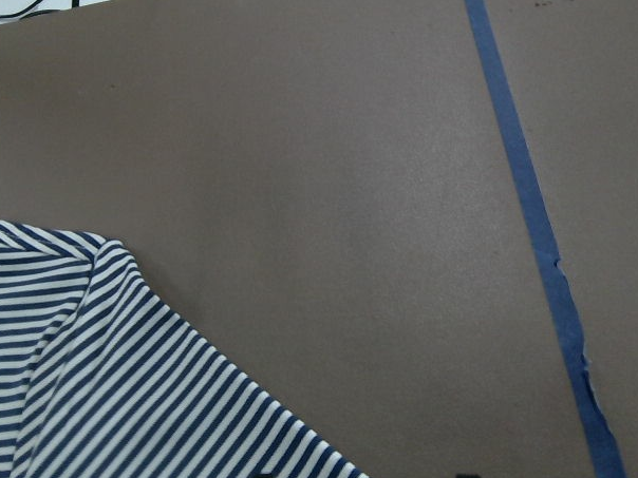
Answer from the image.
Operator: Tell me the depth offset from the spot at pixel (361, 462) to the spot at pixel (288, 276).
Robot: The spot at pixel (288, 276) sits 3.7 centimetres further back.
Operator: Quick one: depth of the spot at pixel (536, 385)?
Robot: About 18.8 centimetres.
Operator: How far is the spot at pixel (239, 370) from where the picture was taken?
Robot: 20.8 centimetres or so.
